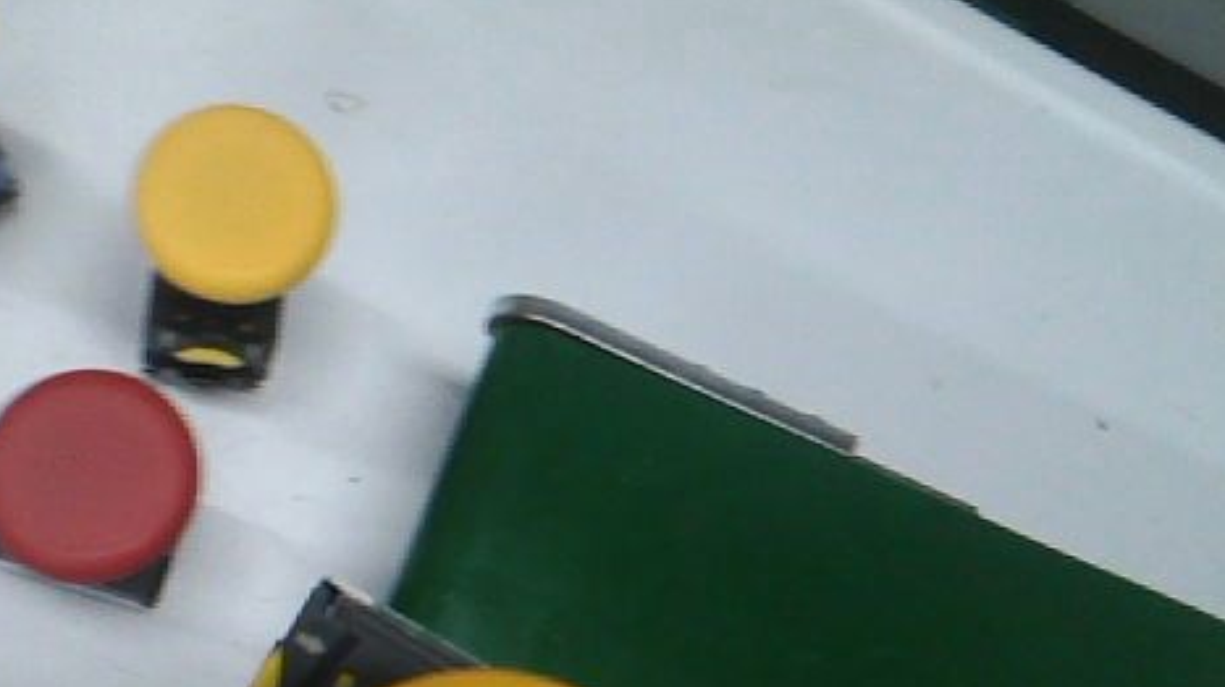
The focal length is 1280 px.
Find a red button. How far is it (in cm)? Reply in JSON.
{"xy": [87, 462], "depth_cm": 22.8}
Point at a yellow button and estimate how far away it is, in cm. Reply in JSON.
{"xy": [232, 182], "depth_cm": 24.3}
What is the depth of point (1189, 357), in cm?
38.9
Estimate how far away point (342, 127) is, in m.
0.330
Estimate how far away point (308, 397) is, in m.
0.317
